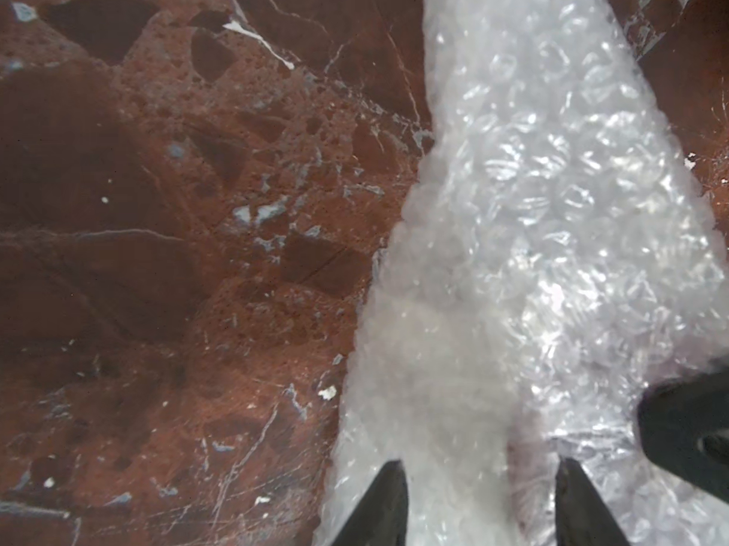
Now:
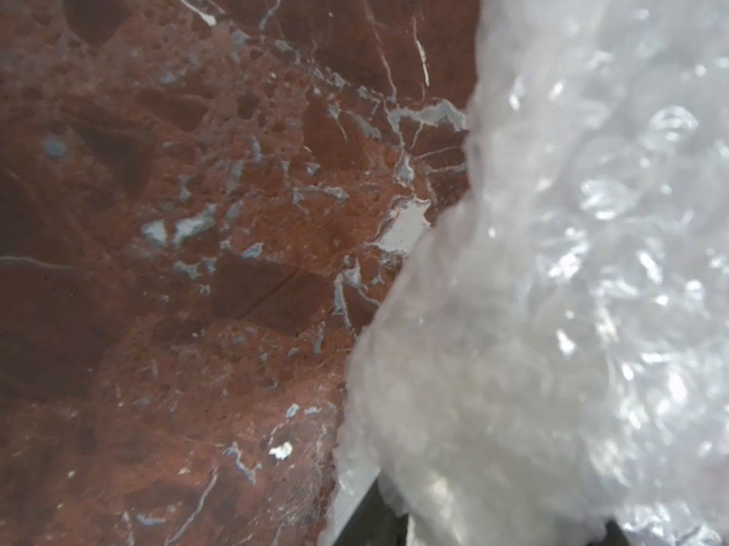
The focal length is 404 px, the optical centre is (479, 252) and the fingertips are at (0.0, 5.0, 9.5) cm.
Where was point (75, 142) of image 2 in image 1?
[190, 147]
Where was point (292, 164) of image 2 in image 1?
[344, 168]
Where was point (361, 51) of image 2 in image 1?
[395, 90]
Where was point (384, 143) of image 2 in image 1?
[410, 155]
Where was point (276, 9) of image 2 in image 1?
[336, 59]
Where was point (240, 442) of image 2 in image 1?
[296, 384]
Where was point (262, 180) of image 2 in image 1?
[321, 179]
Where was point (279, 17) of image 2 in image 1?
[337, 65]
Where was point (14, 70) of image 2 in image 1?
[154, 96]
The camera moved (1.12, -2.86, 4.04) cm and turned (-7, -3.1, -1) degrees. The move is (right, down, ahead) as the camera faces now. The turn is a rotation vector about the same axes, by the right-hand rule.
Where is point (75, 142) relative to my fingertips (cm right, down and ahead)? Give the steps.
Same point in image 1: (190, 147)
Lens distortion: small
With the camera's turn undone = (190, 147) rotated by (7, 3.1, 1) degrees = (213, 92)
Disparity in x = 213 - 75 = 138 px
Pixels from centre = 213 - 479 = -266 px
Depth = (focal length * move right - pixels from centre * move ahead) / disparity = (404 * 1.12 - (-266) * 4.04) / 138 = (452.48 - (-1074.64)) / 138 = 1527.12 / 138 = 11.1 cm
Right of the camera ~ -11.2 cm
Down from the camera ~ -2.8 cm
From the fingertips = (right, down, depth) - fingertips = (-11.2, -2.8, 11.1) - (0.0, 5.0, 9.5) = (-11.2, -7.8, 1.6) cm
Between the fingers? no
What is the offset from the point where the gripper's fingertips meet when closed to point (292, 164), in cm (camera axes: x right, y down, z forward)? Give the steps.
Same point in image 1: (344, 168)
Lens distortion: small
With the camera's turn undone = (344, 168) rotated by (7, 3.1, 1) degrees = (366, 115)
Disparity in x = 366 - 292 = 74 px
Pixels from centre = 366 - 479 = -113 px
Depth = (focal length * move right - pixels from centre * move ahead) / disparity = (404 * 1.12 - (-113) * 4.04) / 74 = (452.48 - (-456.52)) / 74 = 909 / 74 = 12.3 cm
Right of the camera ~ -5.7 cm
Down from the camera ~ -2.5 cm
From the fingertips = (right, down, depth) - fingertips = (-5.7, -2.5, 12.3) - (0.0, 5.0, 9.5) = (-5.7, -7.5, 2.8) cm
Between the fingers? no
